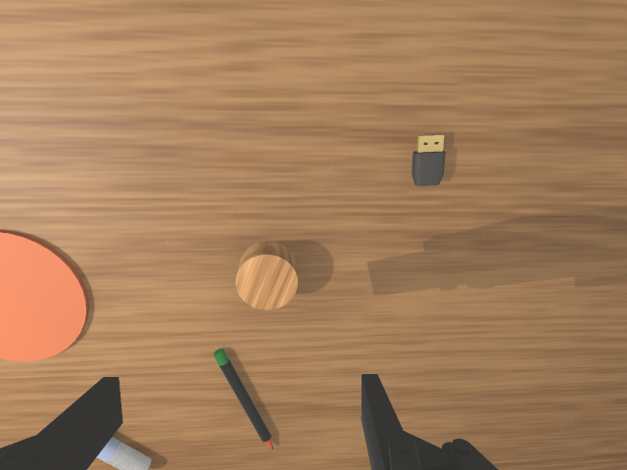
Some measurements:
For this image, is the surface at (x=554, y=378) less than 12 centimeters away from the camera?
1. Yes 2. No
2.
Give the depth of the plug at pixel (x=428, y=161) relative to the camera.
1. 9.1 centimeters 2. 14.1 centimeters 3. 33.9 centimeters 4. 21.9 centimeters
4.
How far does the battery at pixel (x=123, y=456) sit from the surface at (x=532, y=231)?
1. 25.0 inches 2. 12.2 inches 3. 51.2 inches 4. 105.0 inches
2.
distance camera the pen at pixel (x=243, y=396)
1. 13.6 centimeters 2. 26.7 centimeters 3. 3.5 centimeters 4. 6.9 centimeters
2.
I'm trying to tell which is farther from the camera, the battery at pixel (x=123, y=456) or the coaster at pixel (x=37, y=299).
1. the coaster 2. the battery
2.
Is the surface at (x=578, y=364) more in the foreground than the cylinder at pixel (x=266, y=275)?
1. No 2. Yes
1.
